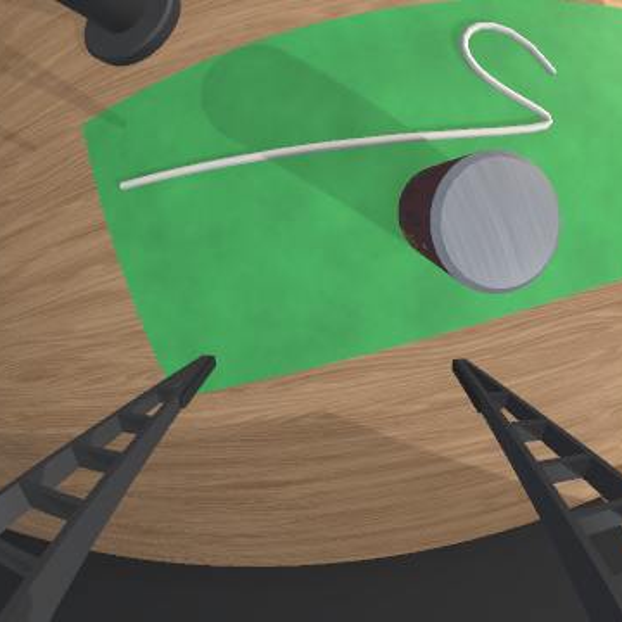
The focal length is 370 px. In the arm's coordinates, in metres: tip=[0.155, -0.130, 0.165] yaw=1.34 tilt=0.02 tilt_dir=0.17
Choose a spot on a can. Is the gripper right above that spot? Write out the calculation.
Can: pixel (482, 220)
Where the gripper would land: (336, 278)
Gap right in the picture ≈ 0.070 m
Gap up in the picture ≈ 0.055 m
Picture right, in the arm's axes = (cos(yaw), sin(yaw)) = (cos(1.34), sin(1.34)) = (0.229, 0.973)
Picture up, in the arm's axes = (-sin(yaw), cos(yaw)) = (-0.973, 0.229)
Move = gap right * picture right + gap up * picture up = 0.070 * (0.229, 0.973) + 0.055 * (-0.973, 0.229) = (-0.037, 0.081) m
Target = tip + move = (0.155, -0.130) + (-0.037, 0.081) = (0.118, -0.049) m
Distance to move = sqrt((-0.037)^2 + 0.081^2) = 0.089 m
Lined up (within 0.02 m)? 0.089 >= 0.02, so no
